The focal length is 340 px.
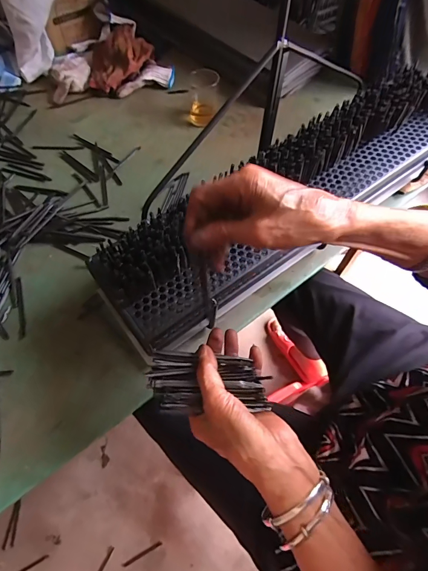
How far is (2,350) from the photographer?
17.42 inches

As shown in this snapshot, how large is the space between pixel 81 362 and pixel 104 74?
0.618m

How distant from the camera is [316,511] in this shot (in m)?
0.265

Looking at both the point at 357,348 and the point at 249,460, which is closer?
the point at 249,460

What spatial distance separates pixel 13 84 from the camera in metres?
0.736

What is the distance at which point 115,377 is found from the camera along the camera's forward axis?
17.18 inches

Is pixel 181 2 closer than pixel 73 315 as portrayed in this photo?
No

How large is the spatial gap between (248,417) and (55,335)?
30.2 centimetres

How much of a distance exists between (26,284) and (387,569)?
531 millimetres

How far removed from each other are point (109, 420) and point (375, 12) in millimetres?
842

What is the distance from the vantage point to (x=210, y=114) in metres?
0.679

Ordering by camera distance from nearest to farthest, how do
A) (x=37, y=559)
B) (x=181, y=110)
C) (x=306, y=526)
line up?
(x=306, y=526), (x=181, y=110), (x=37, y=559)

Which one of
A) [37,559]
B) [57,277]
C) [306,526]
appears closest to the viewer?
[306,526]

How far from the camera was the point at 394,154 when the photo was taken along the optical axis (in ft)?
1.674

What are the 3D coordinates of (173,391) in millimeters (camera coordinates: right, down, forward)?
(-40, 99, 316)

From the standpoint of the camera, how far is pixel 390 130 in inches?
21.23

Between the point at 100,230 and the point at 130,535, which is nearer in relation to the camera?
the point at 100,230

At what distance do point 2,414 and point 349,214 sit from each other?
1.480 feet

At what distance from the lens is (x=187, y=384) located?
1.057 feet

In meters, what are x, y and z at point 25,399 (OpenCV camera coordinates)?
(-0.242, 0.146, 0.411)

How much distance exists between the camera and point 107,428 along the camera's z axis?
0.410m

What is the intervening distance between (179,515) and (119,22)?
47.01 inches

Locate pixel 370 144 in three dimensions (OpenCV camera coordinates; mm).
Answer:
(224, -206, 519)
